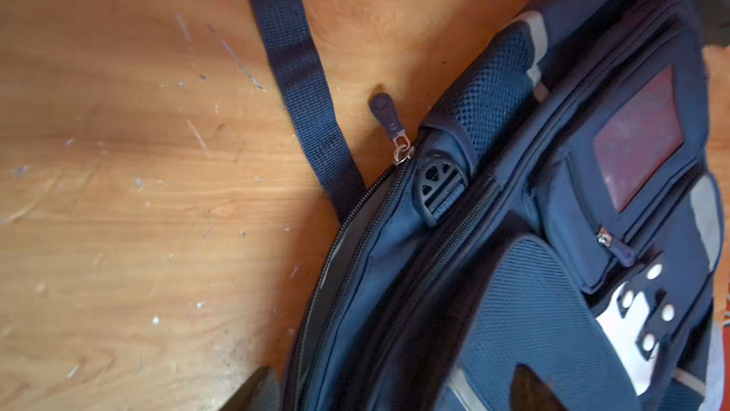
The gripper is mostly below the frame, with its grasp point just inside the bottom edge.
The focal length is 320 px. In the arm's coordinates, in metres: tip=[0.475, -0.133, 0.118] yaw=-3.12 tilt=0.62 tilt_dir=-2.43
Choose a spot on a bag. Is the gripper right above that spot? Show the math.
Bag: at (546, 219)
Spot straight below the gripper: (313, 296)
Error right in the image ≈ 0.140 m
Error up in the image ≈ 0.029 m
Image right, in the arm's axes = (cos(yaw), sin(yaw)) = (cos(-3.12), sin(-3.12)) = (-1.000, -0.022)
Image up, in the arm's axes = (-sin(yaw), cos(yaw)) = (0.022, -1.000)
Move = error right · image right + error up · image up = 0.140 · (-1.000, -0.022) + 0.029 · (0.022, -1.000) = (-0.139, -0.032) m
Goal = tip + move = (0.475, -0.133) + (-0.139, -0.032) = (0.336, -0.165) m
Length of the move = √((-0.139)² + (-0.032)²) = 0.143 m
Lined up (within 0.02 m)? 0.143 ≥ 0.02, so no
